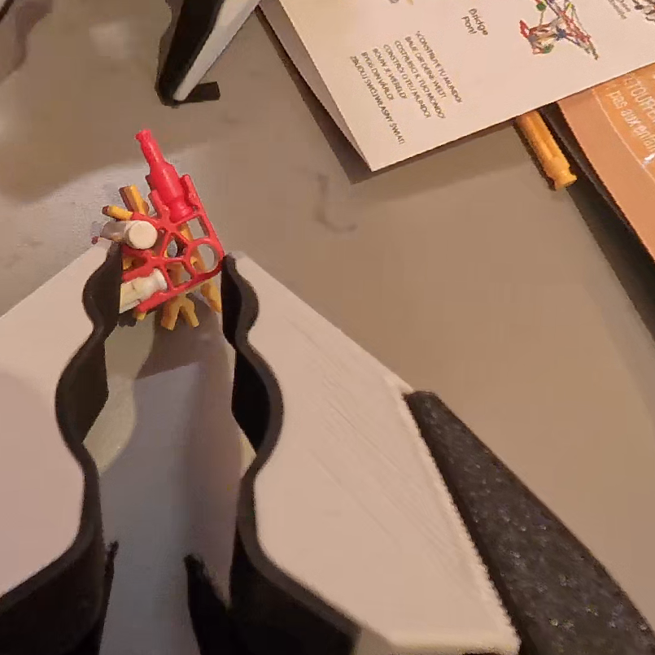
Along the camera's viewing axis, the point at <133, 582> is 0.14 m out.
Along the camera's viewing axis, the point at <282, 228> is 0.19 m out.
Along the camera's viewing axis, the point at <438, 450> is 0.09 m out.
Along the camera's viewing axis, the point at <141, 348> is 0.16 m out.
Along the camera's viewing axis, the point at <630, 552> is 0.19 m out.
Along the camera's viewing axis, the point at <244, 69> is 0.20 m out.
